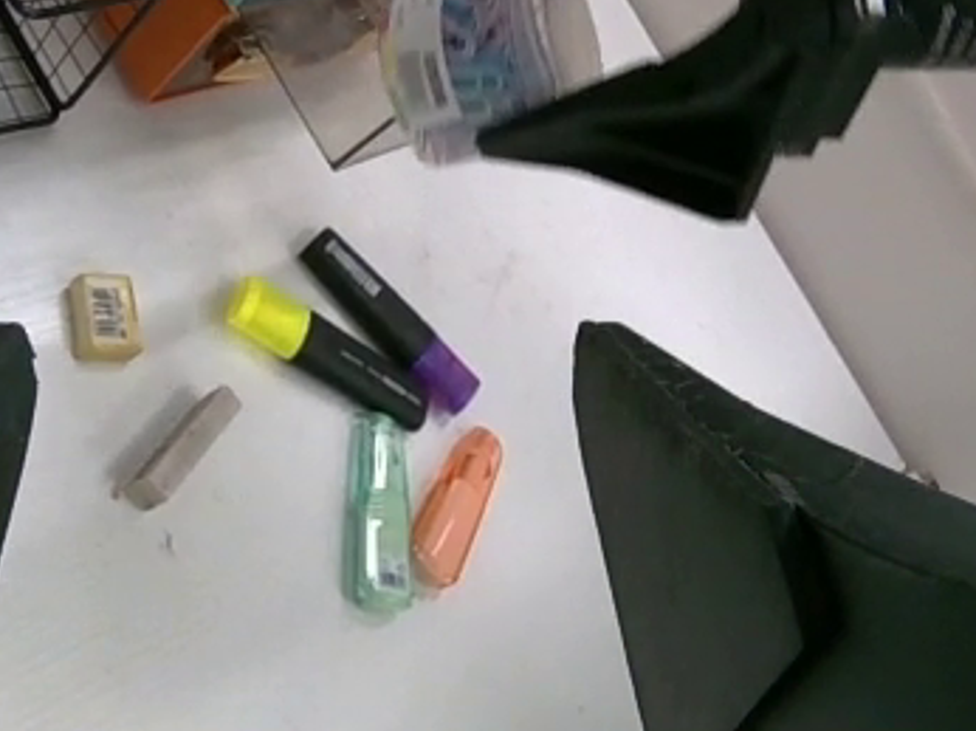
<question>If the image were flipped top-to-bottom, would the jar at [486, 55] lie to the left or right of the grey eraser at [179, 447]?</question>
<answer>right</answer>
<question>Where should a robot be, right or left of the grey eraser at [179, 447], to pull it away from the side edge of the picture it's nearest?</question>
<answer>right</answer>
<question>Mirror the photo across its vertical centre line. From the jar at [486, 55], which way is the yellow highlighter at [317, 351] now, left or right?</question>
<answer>right</answer>
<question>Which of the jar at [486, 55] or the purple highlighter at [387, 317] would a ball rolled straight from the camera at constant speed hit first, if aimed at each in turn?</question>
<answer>the jar</answer>
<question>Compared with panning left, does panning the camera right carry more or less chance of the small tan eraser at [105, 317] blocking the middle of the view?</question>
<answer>less</answer>
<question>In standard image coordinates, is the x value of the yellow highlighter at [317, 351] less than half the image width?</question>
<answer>yes</answer>
